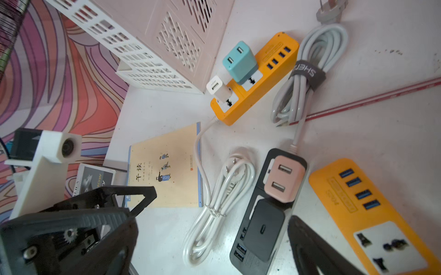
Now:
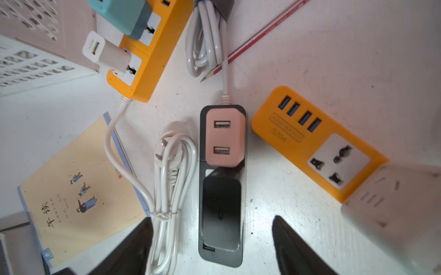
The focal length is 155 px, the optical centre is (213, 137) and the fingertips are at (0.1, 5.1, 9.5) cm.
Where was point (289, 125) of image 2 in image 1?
[345, 193]
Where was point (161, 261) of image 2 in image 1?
[199, 245]
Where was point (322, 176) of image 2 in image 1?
[366, 254]
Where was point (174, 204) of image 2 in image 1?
[224, 209]
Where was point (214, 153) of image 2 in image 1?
[272, 186]
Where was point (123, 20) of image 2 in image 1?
[238, 74]
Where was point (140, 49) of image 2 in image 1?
[240, 91]
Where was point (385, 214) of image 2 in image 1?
out of view
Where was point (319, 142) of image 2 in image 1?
[371, 222]
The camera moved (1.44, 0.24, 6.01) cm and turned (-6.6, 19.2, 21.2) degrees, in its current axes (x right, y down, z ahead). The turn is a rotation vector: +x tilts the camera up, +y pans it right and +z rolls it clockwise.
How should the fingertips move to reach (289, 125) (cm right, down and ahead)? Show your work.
In image 1: (345, 193)
Lens distortion: small
Corrected for the turn = (345, 193) rotated by (6.6, -19.2, -21.2) degrees = (278, 133)
Shift in x = 278 - 289 = -11 px
Pixels from centre = 278 - 213 = 65 px
Depth = (focal length · move right - pixels from centre · move ahead) / shift = (155 · 1.44 - 65 · 6.01) / (-11) = (223.2 - 390.65) / (-11) = -167.45 / (-11) = 15.2 cm
Right of the camera = (x - centre x) · depth / focal length = (289 - 213) · 15.2 / 155 = 7.5 cm
Down from the camera = (y - centre y) · depth / focal length = (125 - 137) · 15.2 / 155 = -1.2 cm
From the fingertips = (right, down, depth) - fingertips = (7.5, -1.2, 15.2) - (0.1, 5.1, 9.5) = (7.4, -6.3, 5.7) cm
Between the fingers? no
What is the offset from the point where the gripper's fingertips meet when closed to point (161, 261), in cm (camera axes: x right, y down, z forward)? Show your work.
In image 1: (199, 245)
Lens distortion: small
Corrected for the turn = (199, 245) rotated by (6.6, -19.2, -21.2) degrees = (185, 232)
Shift in y = 232 - 261 = -29 px
Pixels from centre = 232 - 137 = 95 px
Depth = (focal length · move down - pixels from centre · move ahead) / shift = (155 · 0.24 - 95 · 6.01) / (-29) = (37.2 - 570.95) / (-29) = -533.75 / (-29) = 18.4 cm
Right of the camera ≈ -6.3 cm
Down from the camera ≈ 13.8 cm
From the fingertips = (right, down, depth) - fingertips = (-6.3, 13.8, 18.4) - (0.1, 5.1, 9.5) = (-6.4, 8.7, 8.9) cm
Between the fingers? no
